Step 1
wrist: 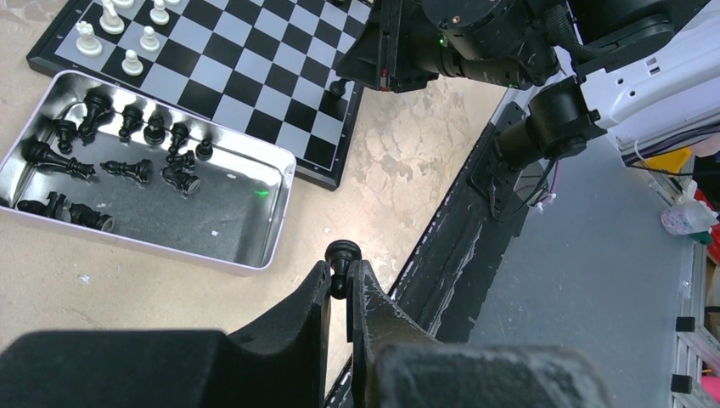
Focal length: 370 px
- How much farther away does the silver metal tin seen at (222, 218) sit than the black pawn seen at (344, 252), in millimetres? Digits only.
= 192
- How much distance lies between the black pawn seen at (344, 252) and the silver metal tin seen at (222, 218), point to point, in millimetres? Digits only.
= 230
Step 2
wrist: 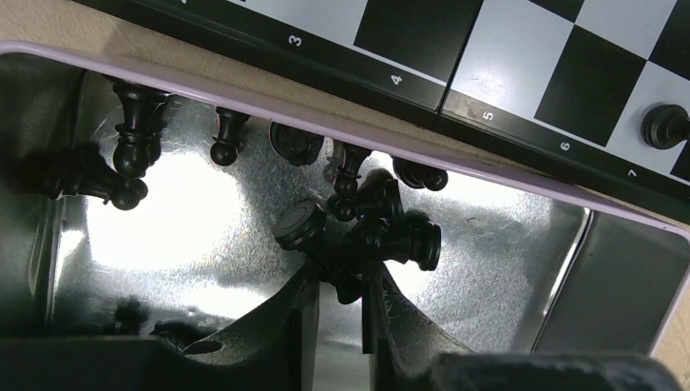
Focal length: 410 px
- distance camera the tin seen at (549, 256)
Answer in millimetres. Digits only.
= 165
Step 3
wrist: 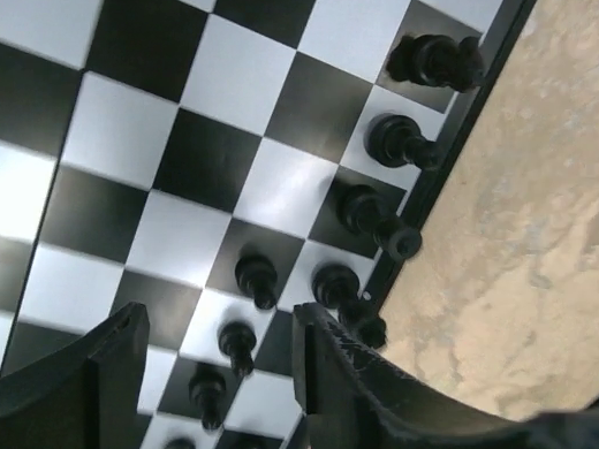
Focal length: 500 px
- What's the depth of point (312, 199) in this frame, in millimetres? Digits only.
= 191
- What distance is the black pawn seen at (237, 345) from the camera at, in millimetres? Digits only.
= 198
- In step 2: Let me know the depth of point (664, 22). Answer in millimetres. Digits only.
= 129
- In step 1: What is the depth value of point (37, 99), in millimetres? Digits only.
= 299
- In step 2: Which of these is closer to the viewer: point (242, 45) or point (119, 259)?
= point (242, 45)
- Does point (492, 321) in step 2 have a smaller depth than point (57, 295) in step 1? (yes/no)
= Yes
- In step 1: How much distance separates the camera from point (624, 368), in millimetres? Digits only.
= 548
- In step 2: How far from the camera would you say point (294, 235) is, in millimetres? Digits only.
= 132
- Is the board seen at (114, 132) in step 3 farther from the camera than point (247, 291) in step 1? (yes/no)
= No
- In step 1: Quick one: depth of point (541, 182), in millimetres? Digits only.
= 554
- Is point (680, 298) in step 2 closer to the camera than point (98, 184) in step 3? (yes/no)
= Yes
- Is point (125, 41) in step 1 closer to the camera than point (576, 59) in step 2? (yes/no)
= No
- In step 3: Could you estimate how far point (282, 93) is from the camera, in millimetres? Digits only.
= 174
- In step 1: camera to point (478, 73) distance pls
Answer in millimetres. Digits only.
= 284
